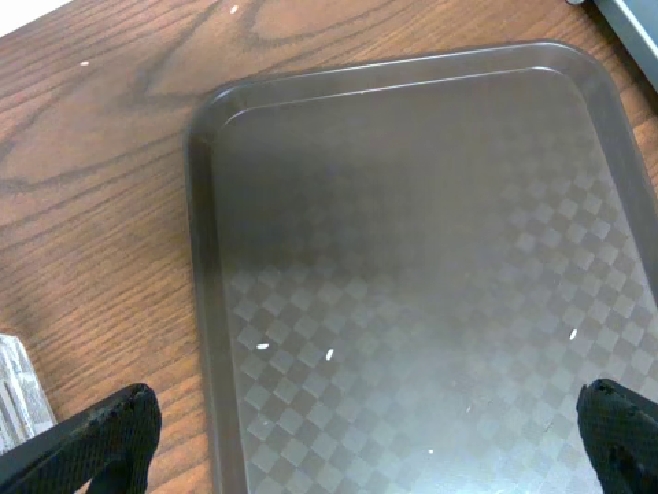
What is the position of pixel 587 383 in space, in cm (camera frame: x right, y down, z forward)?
(16.1, 8.5, 26.1)

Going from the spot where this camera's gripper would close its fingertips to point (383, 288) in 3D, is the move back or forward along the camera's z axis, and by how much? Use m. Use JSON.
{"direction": "forward", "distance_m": 0.189}

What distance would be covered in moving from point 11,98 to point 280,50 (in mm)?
194

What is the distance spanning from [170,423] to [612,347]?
10.92 inches

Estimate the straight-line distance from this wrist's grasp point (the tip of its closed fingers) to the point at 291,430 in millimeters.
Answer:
189

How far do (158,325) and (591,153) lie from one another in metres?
0.32

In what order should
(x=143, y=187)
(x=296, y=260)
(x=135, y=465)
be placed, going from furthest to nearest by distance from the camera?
(x=143, y=187) → (x=296, y=260) → (x=135, y=465)

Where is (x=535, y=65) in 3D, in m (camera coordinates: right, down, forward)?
(0.155, -0.137, 0.321)

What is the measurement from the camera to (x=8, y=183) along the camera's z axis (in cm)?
32.2

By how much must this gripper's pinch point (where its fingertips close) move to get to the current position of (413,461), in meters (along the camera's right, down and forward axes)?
(0.042, 0.092, 0.162)

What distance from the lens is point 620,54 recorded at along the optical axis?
1.051 feet

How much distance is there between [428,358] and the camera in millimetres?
271

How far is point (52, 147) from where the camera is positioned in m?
0.33

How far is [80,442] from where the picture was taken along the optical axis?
0.07 m

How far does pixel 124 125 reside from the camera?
32.7 centimetres

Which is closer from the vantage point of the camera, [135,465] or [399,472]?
[135,465]

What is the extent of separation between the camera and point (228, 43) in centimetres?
34.0

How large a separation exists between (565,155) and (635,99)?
7.6 cm

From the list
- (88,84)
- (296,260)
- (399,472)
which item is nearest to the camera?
(399,472)

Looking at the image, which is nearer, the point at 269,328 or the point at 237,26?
the point at 269,328

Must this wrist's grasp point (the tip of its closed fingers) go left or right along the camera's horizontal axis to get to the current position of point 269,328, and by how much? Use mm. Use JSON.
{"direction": "left", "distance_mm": 44}

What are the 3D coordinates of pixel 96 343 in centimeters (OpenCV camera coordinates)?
(-14.4, 6.0, 29.0)

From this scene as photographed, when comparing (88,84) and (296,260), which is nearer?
(296,260)

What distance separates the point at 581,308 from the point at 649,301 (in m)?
0.05

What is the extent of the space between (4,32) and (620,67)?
0.46 m

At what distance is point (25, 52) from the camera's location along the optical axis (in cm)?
34.7

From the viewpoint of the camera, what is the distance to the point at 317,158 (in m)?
0.31
